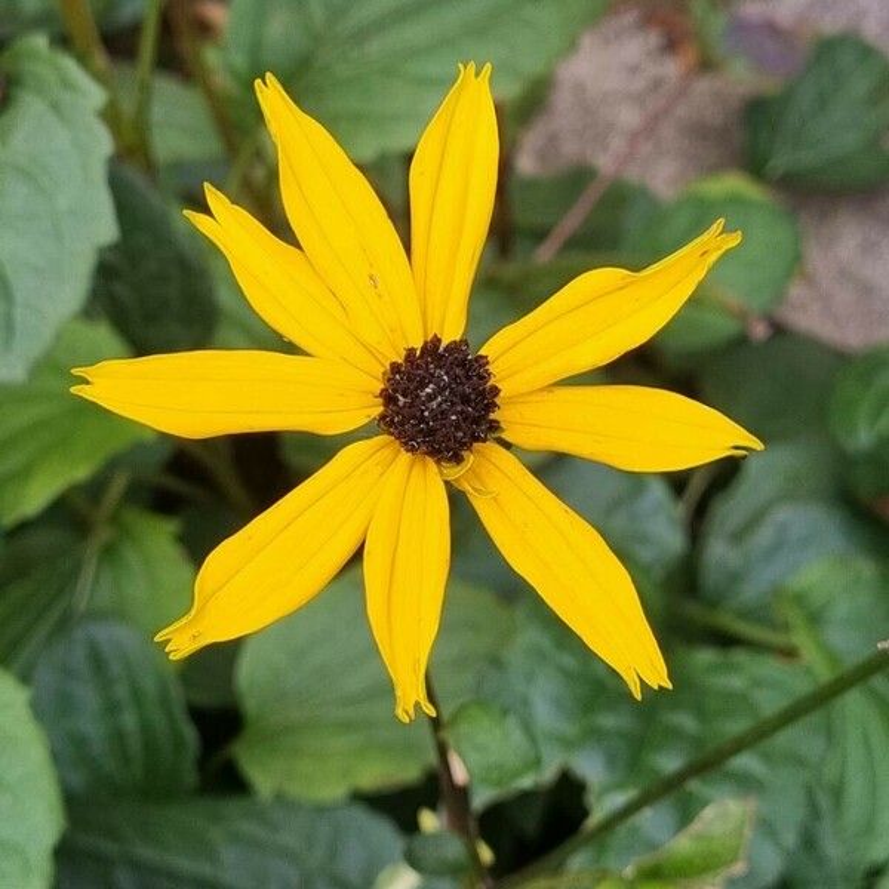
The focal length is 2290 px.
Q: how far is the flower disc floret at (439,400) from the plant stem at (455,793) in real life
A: About 49 mm.
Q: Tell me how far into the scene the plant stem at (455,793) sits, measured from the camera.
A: About 262 mm.
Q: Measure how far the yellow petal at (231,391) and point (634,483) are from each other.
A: About 123 mm.
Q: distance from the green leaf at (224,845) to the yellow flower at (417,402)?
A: About 92 mm.
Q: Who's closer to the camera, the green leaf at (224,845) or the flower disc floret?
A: The flower disc floret.
